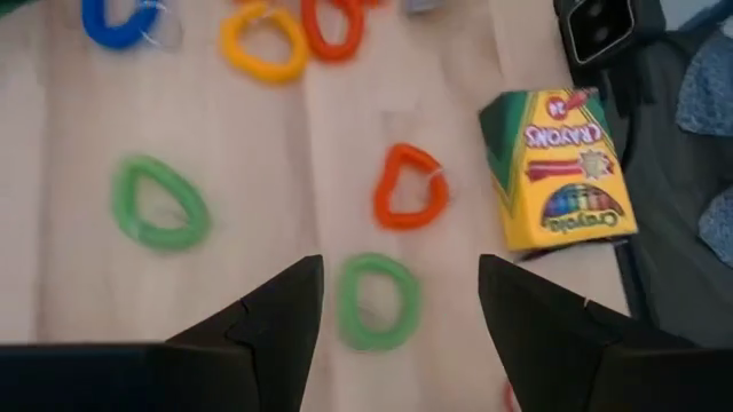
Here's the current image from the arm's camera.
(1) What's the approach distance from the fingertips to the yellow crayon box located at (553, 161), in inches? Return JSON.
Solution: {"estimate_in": 4.8}
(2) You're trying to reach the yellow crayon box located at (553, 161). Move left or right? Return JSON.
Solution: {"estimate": "right"}
